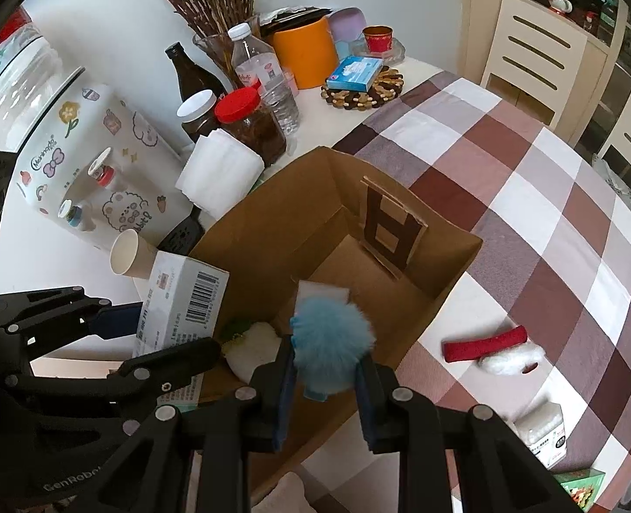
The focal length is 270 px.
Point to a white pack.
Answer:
[541, 428]

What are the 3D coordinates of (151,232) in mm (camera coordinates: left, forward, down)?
(236, 336, -38)

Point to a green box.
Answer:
[583, 489]

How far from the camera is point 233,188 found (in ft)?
1.110

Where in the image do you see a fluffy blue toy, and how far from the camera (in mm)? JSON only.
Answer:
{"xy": [332, 341], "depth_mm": 101}

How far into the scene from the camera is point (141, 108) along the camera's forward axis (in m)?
0.341

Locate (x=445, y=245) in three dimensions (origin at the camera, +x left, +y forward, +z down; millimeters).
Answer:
(-82, 156, -8)

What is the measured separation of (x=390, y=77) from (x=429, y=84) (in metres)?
0.071

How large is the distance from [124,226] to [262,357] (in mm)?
261

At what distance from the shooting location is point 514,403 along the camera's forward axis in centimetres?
18.9

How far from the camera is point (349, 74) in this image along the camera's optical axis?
0.376 metres

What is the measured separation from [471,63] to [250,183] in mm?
951

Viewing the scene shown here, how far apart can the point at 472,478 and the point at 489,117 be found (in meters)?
0.467

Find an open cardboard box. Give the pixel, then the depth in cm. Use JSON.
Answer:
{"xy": [319, 180], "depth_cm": 21.1}

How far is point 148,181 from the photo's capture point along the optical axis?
0.287m

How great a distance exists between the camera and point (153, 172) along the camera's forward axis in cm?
28.6

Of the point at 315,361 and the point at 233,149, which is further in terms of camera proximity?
the point at 233,149

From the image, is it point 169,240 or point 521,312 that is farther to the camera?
point 169,240

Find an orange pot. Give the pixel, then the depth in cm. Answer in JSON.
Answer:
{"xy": [304, 51], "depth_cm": 36.3}

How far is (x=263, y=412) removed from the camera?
0.074m

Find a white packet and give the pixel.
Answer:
(324, 293)

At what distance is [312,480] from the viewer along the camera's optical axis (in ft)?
0.687

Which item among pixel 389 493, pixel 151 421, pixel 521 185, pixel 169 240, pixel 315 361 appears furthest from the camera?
pixel 169 240
